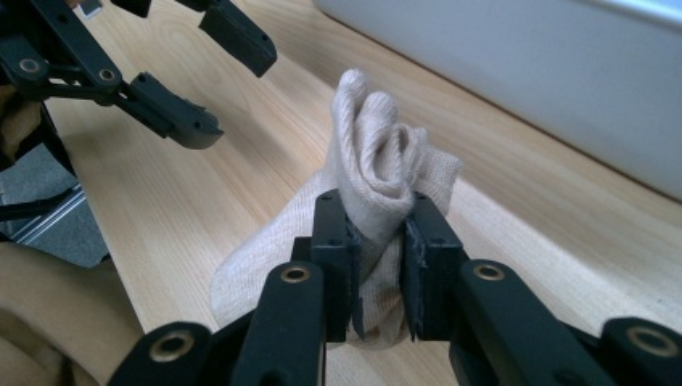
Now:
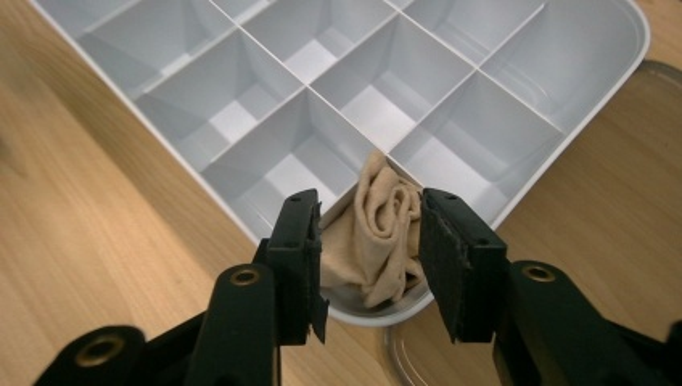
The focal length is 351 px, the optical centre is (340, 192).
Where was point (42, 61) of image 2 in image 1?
[256, 22]
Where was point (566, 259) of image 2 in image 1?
out of view
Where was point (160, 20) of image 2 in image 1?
out of view
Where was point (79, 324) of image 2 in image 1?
hidden
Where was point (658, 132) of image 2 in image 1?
out of view
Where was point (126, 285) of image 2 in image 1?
hidden
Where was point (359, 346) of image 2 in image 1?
out of view
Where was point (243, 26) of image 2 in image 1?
out of view
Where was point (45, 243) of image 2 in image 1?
[276, 170]
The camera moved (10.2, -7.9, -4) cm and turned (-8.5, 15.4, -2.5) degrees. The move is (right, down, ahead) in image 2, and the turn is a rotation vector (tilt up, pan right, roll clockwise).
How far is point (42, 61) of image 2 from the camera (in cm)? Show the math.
In image 1: (256, 22)
Lens distortion: small
Corrected for the turn = (256, 22) rotated by (8.5, -15.4, 2.5) degrees = (143, -80)
Parallax in y = -80 - 61 = -141 px
Pixels from centre = -80 - 192 = -272 px
Depth = (focal length * move down - pixels from centre * move ahead) / parallax = (351 * (-7.9) - (-272) * (-4)) / (-141) = (-2772.9 - 1088) / (-141) = -3860.9 / (-141) = 27.4 cm
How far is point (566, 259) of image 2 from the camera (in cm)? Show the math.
In image 1: out of view, so can't triangulate
Depth: about 22.2 cm
